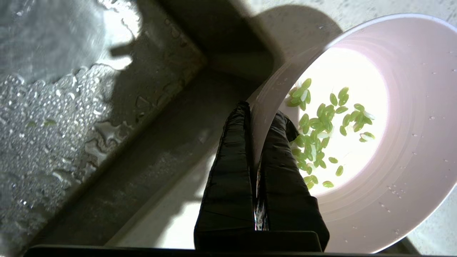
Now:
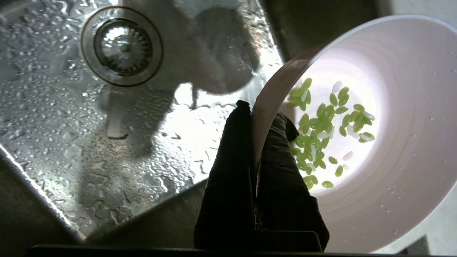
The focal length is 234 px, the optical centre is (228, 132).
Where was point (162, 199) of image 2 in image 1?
[71, 196]
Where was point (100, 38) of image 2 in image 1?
out of view
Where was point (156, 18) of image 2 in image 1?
out of view
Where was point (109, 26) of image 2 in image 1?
out of view
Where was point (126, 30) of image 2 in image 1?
out of view
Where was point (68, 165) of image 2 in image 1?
out of view
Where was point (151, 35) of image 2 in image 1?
out of view
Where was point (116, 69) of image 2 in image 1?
out of view
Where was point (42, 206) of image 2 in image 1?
out of view
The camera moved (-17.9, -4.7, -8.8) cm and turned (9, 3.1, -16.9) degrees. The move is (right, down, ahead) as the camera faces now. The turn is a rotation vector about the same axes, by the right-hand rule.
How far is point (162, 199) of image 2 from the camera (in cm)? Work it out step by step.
In image 1: (71, 196)
Lens distortion: small
Corrected for the turn = (71, 196) rotated by (-9, -3.1, 16.9) degrees = (26, 185)
Shift in x = 26 − 162 = -136 px
Pixels from centre = 26 − 228 = -202 px
Depth = (focal length × move right − pixels from centre × move ahead) ÷ shift = (234 × (-17.9) − (-202) × (-8.8)) ÷ (-136) = (-4188.6 − 1777.6) ÷ (-136) = -5966.2 ÷ (-136) = 43.9 cm
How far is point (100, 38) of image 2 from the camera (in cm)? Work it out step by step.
In image 1: out of view, so can't triangulate
Estimated depth ≈ 33.9 cm
